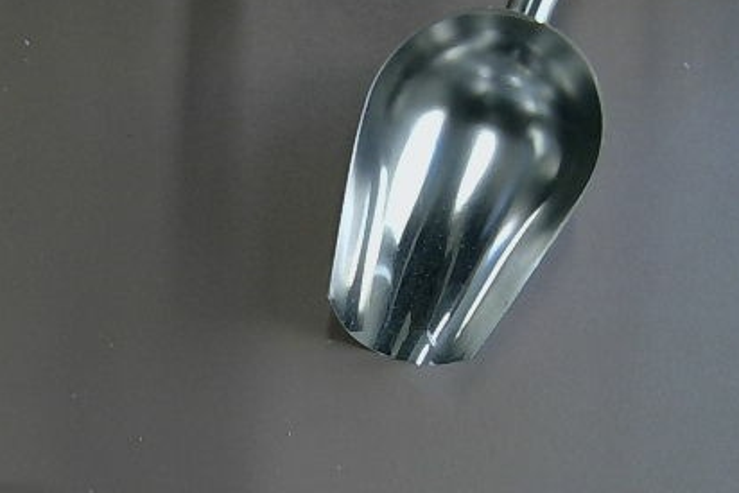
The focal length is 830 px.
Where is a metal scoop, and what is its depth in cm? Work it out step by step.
Position in the image: (481, 126)
Opposite edges: (365, 107), (593, 164)
Size in the image = √((593 - 365)² + (164 - 107)²) = 235 px
Physical size ≈ 9.5 cm
Depth = focal length × physical size / size in the image = 830 × 9.5 / 235 = 33.6 cm
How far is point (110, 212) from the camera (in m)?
0.380
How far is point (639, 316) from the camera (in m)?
0.370
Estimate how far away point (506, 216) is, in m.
0.345
